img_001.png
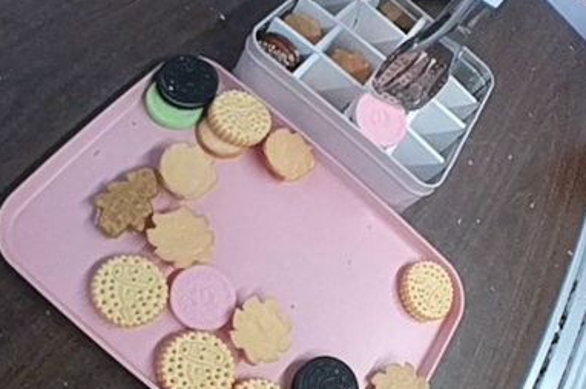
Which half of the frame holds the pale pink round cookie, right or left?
Left.

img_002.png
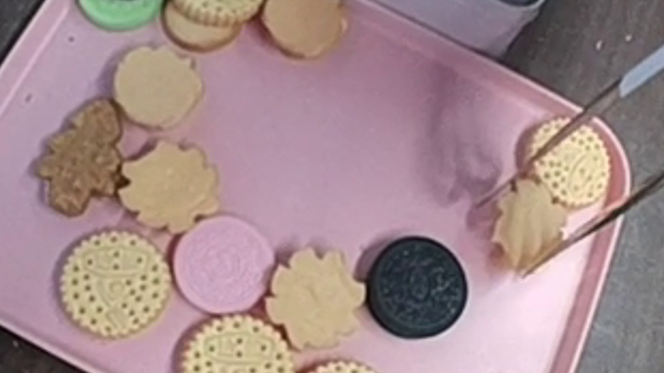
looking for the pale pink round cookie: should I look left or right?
Left.

